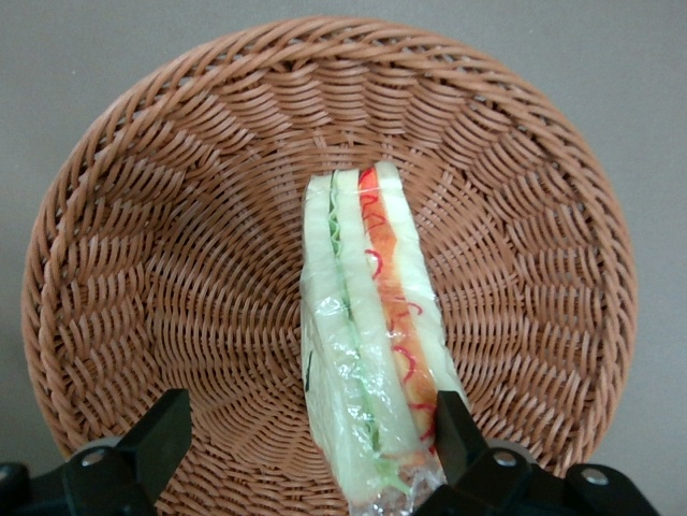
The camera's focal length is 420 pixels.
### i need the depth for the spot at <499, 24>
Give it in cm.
About 22.1 cm.

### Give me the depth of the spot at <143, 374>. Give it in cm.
About 23.9 cm.

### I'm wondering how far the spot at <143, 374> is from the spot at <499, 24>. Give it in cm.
About 27.7 cm.

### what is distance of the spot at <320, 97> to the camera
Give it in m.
About 0.196 m.

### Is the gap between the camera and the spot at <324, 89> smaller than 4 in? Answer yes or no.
No.

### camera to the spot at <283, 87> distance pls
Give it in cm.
About 18.8 cm.

